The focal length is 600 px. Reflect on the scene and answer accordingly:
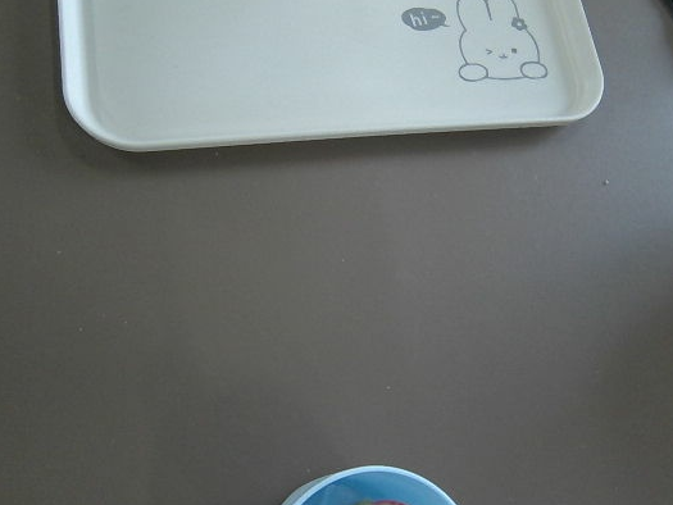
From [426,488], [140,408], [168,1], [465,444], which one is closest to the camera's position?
[426,488]

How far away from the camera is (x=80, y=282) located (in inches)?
11.11

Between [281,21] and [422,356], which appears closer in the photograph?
[422,356]

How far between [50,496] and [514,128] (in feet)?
1.009

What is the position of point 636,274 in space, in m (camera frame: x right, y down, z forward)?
(0.175, 0.013, 0.345)

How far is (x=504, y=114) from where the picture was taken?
0.355 meters

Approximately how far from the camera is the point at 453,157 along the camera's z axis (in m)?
0.342

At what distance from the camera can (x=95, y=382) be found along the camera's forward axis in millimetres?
271

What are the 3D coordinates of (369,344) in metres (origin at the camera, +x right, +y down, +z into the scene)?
(0.017, 0.047, 0.302)

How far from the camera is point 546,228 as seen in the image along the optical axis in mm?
341

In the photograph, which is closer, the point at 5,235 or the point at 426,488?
the point at 426,488

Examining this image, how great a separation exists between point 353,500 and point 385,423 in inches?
2.70

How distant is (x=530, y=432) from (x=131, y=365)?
0.660 ft

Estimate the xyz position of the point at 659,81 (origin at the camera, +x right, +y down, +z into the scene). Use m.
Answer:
(0.212, -0.112, 0.390)

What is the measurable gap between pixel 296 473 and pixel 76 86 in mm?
218

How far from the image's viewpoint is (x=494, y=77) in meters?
0.362

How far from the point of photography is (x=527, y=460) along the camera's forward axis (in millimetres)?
300

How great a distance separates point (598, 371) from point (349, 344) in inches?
5.49

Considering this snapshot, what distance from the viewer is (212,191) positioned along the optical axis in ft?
1.009

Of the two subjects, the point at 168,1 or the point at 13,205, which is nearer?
the point at 13,205

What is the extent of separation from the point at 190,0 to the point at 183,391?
21.3cm

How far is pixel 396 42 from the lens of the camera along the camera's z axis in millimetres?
355

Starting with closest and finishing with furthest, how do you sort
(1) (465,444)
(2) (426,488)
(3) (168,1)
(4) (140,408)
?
(2) (426,488) → (4) (140,408) → (1) (465,444) → (3) (168,1)
